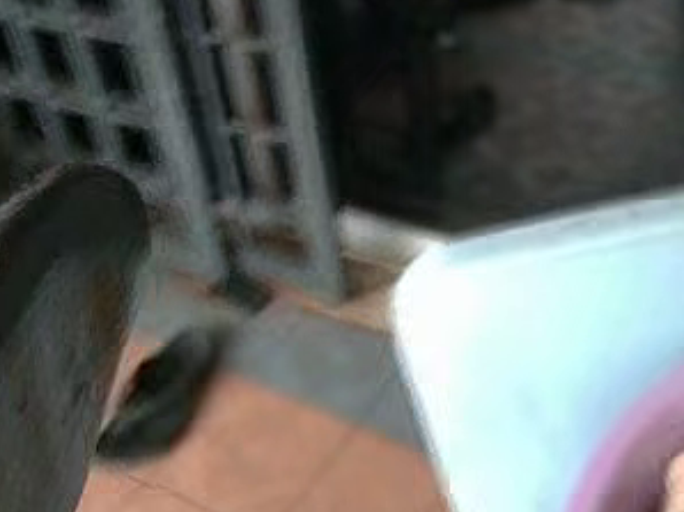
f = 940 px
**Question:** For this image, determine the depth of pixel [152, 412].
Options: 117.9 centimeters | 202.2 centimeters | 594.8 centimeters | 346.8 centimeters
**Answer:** 117.9 centimeters

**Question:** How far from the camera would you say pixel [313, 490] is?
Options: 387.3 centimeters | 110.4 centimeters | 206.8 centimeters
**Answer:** 110.4 centimeters

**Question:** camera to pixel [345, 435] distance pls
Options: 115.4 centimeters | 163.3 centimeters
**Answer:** 115.4 centimeters

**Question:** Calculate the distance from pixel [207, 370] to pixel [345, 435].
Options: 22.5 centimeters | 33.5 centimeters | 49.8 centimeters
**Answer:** 22.5 centimeters

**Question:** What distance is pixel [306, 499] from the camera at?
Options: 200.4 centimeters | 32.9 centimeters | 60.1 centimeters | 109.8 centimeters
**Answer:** 109.8 centimeters

